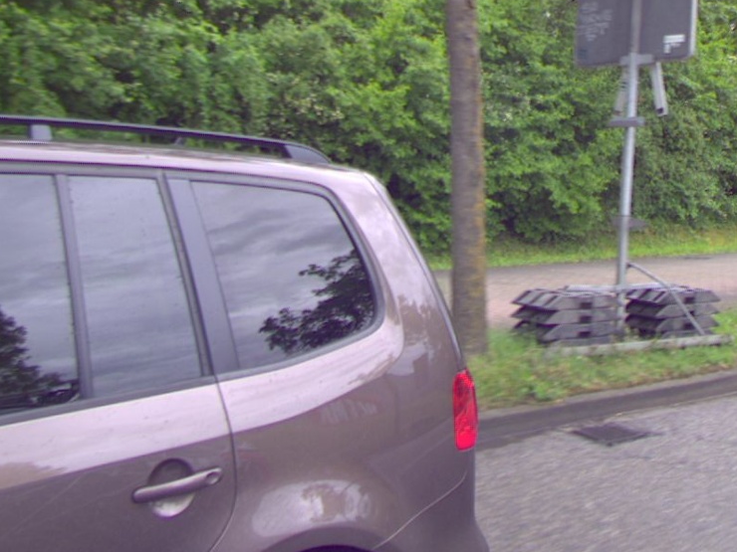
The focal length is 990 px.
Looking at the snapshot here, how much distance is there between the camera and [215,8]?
15177 millimetres

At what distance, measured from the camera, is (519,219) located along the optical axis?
18.1 meters

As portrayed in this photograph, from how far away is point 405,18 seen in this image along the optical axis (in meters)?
16.0

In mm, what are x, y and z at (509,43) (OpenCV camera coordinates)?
(2608, -4121, 17768)

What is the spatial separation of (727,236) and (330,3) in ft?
35.7

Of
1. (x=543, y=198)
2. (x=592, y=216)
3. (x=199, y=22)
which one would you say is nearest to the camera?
(x=199, y=22)

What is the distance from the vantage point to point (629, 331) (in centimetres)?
796

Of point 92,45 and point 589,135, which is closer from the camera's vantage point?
point 92,45

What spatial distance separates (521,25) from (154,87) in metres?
7.74

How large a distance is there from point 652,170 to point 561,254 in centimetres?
453

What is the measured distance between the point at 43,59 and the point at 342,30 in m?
4.32

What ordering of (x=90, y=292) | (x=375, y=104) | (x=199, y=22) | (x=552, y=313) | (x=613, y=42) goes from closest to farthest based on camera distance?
(x=90, y=292) → (x=552, y=313) → (x=613, y=42) → (x=199, y=22) → (x=375, y=104)

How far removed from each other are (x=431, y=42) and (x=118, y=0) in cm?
465

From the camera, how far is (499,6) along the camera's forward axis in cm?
1738

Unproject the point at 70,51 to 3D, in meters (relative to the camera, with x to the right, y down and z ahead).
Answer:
(-3.56, -2.63, 12.10)

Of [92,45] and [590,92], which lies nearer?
[92,45]

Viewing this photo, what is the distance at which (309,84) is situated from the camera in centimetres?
1484

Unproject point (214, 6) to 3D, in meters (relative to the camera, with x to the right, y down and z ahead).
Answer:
(-2.03, -3.46, 13.15)

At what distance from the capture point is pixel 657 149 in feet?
64.3

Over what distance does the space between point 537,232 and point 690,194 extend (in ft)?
17.8

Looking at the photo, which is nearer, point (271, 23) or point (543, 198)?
point (271, 23)

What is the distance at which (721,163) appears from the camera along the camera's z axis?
21730 millimetres

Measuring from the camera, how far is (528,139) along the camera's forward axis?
1711cm
